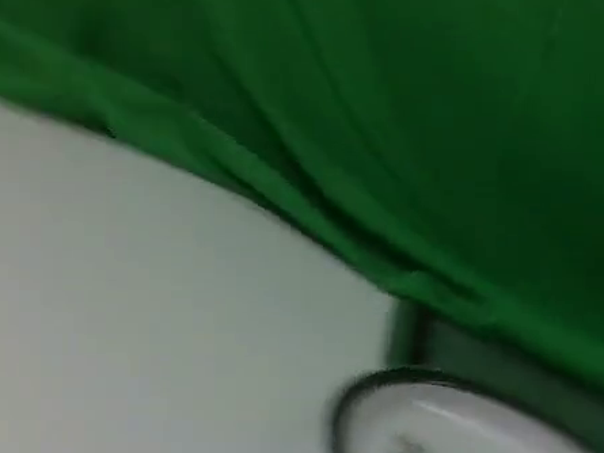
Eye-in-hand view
Question: The surface at (198, 80) is further than the surface at (211, 449) by how much?
1) 10 cm 2) 21 cm 3) 99 cm 4) 46 cm
Answer: 2)

Question: What distance separates the surface at (251, 395) from the camera?
1) 96 cm 2) 24 cm 3) 48 cm 4) 191 cm
Answer: 3)

Question: depth from camera for the surface at (19, 328)
1) 10 cm 2) 20 cm 3) 42 cm 4) 88 cm
Answer: 3)

Question: The surface at (380, 67) is less than 100 cm from camera, true?
1) Yes 2) No
Answer: 1)

Question: From where this photo was taken, how far away is the surface at (429, 195)?
1) 37 cm 2) 21 cm 3) 65 cm 4) 12 cm
Answer: 3)

Question: Tell me the distance between the camera and the surface at (19, 79).
1) 32 cm 2) 18 cm 3) 59 cm
Answer: 3)

